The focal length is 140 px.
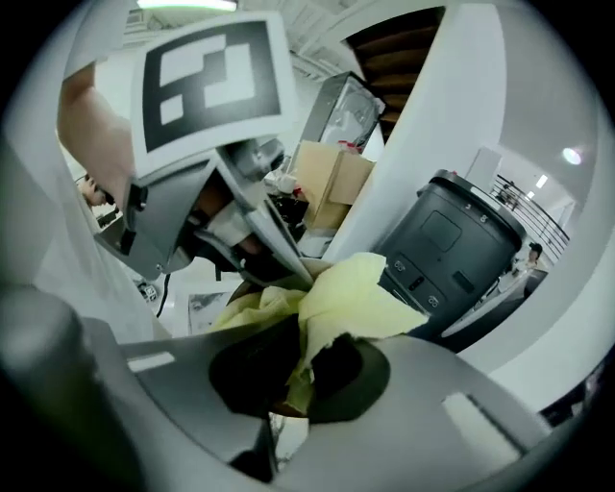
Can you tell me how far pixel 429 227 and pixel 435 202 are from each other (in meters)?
0.117

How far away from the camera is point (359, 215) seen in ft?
2.512

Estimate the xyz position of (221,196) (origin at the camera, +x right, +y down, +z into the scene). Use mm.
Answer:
(-43, -24, 66)

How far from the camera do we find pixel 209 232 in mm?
74

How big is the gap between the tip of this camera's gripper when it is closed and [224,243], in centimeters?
7.2

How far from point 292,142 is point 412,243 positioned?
177.7 centimetres

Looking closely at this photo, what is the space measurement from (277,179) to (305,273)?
803mm

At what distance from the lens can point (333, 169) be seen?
2.202 feet

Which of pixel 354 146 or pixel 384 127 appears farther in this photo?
pixel 384 127

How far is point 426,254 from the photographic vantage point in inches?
21.14

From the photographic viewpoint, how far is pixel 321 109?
117.2 centimetres

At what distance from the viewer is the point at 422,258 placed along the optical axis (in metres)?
0.551

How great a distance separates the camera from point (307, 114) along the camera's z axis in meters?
1.509

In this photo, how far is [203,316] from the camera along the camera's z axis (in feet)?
0.861

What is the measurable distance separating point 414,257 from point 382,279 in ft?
0.674

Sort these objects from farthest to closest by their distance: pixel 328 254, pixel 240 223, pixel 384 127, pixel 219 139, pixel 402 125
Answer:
pixel 384 127, pixel 328 254, pixel 402 125, pixel 240 223, pixel 219 139

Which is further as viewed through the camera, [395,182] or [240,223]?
[395,182]

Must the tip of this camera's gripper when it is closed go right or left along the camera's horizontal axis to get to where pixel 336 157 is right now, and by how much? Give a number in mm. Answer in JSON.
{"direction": "right", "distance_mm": 156}

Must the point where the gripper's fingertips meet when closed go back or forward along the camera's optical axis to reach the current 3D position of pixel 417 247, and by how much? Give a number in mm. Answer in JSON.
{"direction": "forward", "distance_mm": 465}

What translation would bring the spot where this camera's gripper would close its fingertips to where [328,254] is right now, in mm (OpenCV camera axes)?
(157, 26, 877)

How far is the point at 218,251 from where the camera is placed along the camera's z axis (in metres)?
0.084

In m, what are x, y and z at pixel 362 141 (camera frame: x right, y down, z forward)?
(0.605, -1.084, 1.310)

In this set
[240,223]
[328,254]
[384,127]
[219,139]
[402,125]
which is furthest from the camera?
[384,127]

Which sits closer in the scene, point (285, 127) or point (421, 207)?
point (285, 127)

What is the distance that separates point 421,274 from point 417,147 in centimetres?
64.9

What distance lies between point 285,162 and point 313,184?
16.87 inches

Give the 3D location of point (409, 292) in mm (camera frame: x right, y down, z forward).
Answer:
(498, 241, 589)
